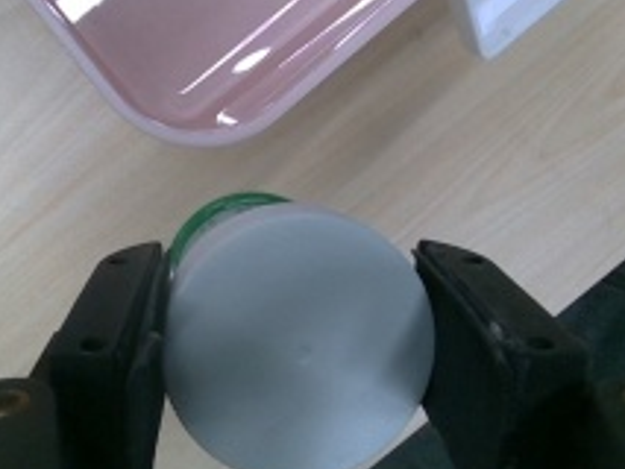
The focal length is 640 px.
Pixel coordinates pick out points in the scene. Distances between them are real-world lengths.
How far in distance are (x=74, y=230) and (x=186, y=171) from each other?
0.172 ft

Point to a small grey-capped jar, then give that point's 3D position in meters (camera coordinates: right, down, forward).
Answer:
(291, 341), at (-0.003, 0.015, 0.091)

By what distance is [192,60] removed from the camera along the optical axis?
257 mm

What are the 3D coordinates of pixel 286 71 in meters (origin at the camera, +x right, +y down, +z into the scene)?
(-0.012, -0.067, 0.265)

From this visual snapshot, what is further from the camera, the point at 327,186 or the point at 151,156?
the point at 327,186

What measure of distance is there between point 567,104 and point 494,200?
5.4 centimetres

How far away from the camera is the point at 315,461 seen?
95mm

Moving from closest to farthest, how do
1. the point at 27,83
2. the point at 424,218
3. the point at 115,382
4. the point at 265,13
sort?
the point at 115,382 → the point at 27,83 → the point at 265,13 → the point at 424,218

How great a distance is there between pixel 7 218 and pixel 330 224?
0.198 metres

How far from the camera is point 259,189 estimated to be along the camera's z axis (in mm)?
272

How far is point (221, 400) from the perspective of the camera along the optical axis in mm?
91

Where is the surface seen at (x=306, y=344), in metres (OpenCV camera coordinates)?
(-0.001, 0.016, 0.092)

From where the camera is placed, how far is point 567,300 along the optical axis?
1.058 feet

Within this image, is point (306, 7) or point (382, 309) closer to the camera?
point (382, 309)

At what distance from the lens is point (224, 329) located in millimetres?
90

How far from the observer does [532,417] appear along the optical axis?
77 millimetres

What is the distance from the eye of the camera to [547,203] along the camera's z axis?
0.311 m

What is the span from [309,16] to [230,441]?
0.698 ft
